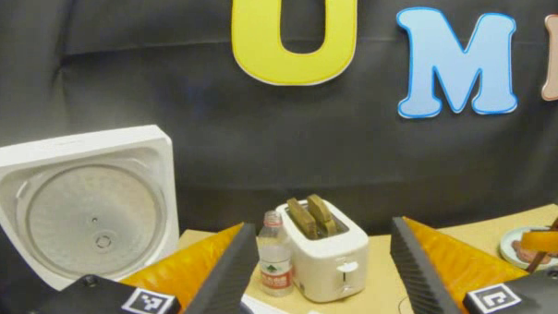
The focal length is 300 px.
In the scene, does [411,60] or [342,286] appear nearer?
[342,286]

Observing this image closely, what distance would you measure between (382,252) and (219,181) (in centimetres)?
47.6

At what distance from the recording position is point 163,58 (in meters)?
0.663

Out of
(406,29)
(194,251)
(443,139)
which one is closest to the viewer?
(194,251)

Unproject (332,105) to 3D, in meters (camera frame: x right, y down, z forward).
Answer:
(0.130, -0.141, 0.701)

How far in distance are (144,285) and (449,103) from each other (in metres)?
0.782

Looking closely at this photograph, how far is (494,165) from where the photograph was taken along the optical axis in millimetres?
707

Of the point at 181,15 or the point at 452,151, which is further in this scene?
the point at 452,151

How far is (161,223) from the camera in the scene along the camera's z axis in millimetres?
411

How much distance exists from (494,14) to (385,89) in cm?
41.3

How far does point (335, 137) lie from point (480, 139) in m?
0.419

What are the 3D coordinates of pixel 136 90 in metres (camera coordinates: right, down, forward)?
(-0.379, -0.178, 0.690)

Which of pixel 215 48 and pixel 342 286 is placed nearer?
pixel 342 286

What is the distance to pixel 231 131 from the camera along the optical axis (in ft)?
2.381

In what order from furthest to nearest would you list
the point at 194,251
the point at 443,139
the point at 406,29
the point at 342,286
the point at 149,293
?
the point at 443,139 > the point at 406,29 > the point at 342,286 > the point at 194,251 > the point at 149,293

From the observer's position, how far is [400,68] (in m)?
0.650

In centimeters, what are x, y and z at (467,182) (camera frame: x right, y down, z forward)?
(54.3, 11.0, 73.7)

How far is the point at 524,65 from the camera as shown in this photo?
584 millimetres

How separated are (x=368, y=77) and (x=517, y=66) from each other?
0.461m

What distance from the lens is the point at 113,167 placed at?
12.46 inches

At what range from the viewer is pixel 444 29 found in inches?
23.32

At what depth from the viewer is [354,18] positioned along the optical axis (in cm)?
61.0

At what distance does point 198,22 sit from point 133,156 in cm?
47.2
